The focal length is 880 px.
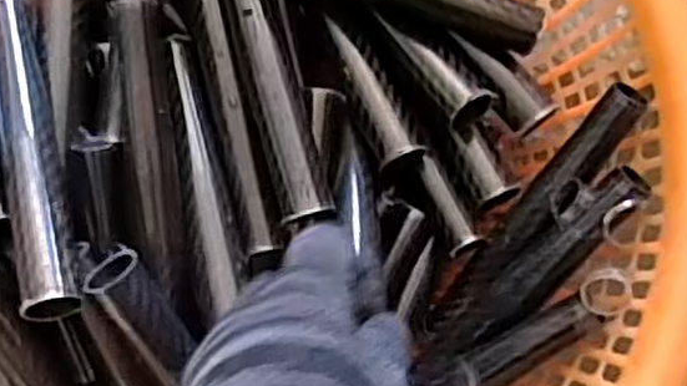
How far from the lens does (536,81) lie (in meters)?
0.42

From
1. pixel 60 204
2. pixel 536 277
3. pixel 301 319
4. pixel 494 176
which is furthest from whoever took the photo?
pixel 494 176

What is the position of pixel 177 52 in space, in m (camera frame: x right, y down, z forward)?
(-0.079, -0.066, 0.410)

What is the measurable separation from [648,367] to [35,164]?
248 millimetres

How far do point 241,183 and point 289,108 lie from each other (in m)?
0.04

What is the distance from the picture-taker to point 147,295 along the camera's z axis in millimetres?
347

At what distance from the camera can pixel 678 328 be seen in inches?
13.20

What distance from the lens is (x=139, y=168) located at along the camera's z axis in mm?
376

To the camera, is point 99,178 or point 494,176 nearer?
point 99,178

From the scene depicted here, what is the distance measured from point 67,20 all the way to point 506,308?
0.765ft

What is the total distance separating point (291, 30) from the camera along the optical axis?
1.400 ft

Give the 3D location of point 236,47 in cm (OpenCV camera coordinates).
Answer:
(-4.9, -6.6, 39.9)

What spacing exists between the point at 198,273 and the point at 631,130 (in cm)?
19.1

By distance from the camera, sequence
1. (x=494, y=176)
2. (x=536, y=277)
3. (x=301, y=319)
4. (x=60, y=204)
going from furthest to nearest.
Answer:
(x=494, y=176), (x=536, y=277), (x=60, y=204), (x=301, y=319)

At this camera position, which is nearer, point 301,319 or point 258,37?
point 301,319

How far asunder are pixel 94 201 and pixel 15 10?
0.306ft

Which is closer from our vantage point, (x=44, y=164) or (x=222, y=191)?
(x=44, y=164)

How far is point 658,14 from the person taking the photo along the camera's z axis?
35.4 centimetres

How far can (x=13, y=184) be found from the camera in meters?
0.35

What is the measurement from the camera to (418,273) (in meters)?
0.44

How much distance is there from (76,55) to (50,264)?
108mm

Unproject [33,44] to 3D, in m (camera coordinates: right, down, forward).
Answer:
(-0.138, -0.066, 0.380)

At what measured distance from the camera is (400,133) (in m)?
0.41
